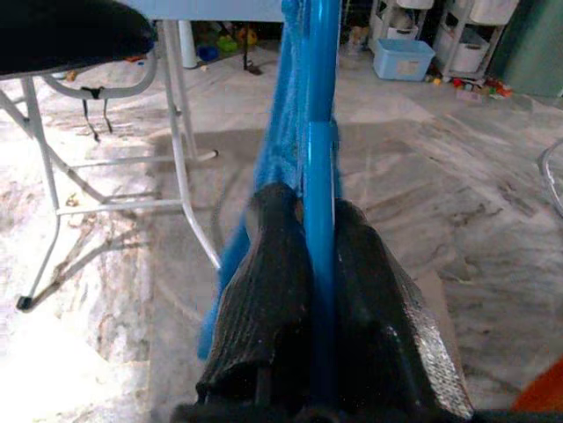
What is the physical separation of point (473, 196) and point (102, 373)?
1.27 metres

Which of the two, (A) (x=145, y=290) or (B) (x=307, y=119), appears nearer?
(B) (x=307, y=119)

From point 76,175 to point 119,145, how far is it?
0.21m

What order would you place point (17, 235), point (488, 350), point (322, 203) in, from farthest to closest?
point (17, 235), point (488, 350), point (322, 203)

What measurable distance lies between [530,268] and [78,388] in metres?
1.24

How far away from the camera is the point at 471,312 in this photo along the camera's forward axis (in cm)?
93.0

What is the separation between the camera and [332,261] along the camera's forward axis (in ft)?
0.22

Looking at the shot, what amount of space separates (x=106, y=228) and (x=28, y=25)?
110.6 cm

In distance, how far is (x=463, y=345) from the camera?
866 millimetres

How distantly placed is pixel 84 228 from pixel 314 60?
1211 millimetres

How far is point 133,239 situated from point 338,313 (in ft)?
3.71

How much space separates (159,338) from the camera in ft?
2.86

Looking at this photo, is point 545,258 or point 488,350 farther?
point 545,258

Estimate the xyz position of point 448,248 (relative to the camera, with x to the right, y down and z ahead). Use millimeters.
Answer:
(514, 122, 1092)

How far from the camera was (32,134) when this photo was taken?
0.90 meters

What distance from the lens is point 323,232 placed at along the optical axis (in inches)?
2.75

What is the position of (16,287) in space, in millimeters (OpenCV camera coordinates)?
(-710, 213, 959)

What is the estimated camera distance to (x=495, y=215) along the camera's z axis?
1.21 meters

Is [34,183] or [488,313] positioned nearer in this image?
[488,313]

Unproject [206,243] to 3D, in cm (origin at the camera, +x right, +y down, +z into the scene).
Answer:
(-20.9, 9.9, 100.6)

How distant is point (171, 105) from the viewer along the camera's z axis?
3.063 ft

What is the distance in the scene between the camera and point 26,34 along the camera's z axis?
4.71 inches

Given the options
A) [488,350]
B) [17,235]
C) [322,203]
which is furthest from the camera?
[17,235]
